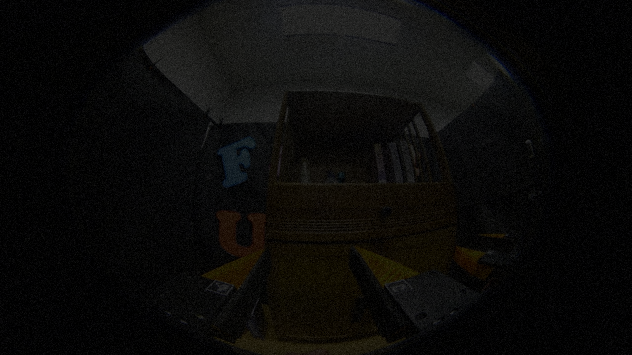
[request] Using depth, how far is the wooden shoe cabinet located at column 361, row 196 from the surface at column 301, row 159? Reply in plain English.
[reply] I get 473 millimeters.
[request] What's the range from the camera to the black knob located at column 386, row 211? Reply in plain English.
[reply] It's roughly 322 millimeters from the lens.
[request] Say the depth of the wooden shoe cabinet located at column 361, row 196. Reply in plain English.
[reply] Roughly 342 millimeters from the viewpoint.
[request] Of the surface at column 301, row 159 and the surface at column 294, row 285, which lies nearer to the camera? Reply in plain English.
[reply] I'd say the surface at column 294, row 285.
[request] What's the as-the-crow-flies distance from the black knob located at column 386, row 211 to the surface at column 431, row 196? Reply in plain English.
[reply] roughly 160 millimeters
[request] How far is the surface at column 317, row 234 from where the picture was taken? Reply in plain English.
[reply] I'd estimate 315 millimeters.
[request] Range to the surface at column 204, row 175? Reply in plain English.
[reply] 730 millimeters.
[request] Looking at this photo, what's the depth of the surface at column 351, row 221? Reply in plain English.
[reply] Roughly 325 millimeters.
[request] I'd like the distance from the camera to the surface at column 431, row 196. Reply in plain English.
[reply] Roughly 343 millimeters from the viewpoint.
